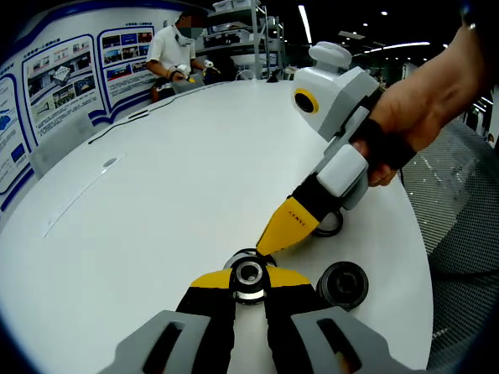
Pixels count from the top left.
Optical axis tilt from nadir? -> Roughly 51°
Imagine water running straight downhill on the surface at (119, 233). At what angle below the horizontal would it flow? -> Roughly 0°
